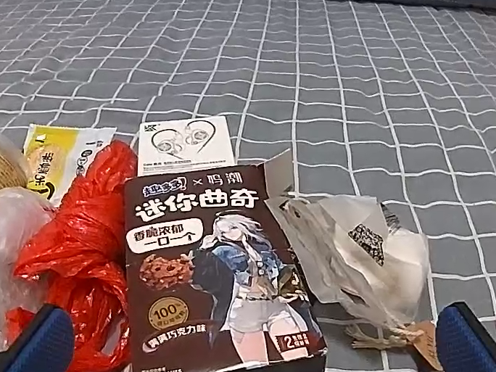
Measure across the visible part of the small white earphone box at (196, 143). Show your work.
Actual span ≈ 7.0 cm
Edge pixels: (137, 149), (230, 140)
Apparent span = √((230 - 137)² + (149 - 140)²) = 93 px
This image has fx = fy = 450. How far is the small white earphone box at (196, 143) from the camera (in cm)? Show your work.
Depth = focal length · actual span / apparent span = 450 · 7.0 / 93 = 33.9 cm
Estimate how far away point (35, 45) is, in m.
0.59
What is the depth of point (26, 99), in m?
0.46
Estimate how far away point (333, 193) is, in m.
0.35
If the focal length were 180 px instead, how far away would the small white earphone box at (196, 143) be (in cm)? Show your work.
Depth = focal length · actual span / apparent span = 180 · 7.0 / 93 = 13.5 cm
